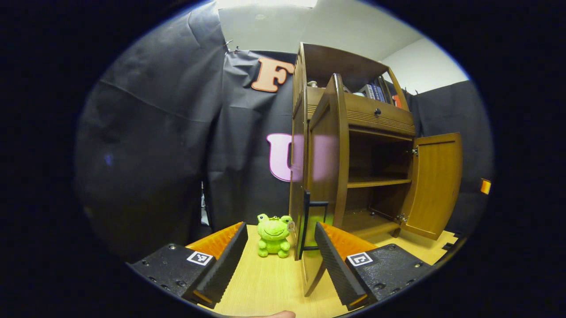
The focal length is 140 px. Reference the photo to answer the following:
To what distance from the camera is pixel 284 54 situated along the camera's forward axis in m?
0.72

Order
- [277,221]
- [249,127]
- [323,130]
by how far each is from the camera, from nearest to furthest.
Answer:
[323,130], [277,221], [249,127]

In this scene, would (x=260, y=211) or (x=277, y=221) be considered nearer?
(x=277, y=221)

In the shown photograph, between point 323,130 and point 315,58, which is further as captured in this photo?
point 315,58

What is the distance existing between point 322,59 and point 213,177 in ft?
2.90

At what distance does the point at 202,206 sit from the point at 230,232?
565mm

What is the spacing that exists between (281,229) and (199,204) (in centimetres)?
36.6

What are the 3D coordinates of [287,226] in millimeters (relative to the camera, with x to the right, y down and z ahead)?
(17, 279, 483)

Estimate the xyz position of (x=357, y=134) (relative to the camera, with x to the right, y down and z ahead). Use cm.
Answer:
(28.8, -12.0, 48.0)

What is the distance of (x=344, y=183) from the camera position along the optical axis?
17.7 centimetres

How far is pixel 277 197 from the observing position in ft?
2.44

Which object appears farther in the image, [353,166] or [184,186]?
[353,166]

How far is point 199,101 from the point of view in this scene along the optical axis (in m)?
0.41

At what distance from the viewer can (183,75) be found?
29.5 centimetres

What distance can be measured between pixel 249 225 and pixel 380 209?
2.663 ft

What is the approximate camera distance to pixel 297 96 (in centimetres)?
54.7

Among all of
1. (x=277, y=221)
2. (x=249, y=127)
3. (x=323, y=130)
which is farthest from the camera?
(x=249, y=127)

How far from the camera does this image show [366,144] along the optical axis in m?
0.74

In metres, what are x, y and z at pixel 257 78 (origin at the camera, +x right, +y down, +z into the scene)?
(-0.148, -0.553, 0.680)

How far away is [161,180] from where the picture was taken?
0.28 m

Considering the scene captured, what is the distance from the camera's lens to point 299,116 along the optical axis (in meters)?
0.51

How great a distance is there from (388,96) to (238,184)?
1.02m

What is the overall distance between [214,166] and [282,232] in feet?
1.36
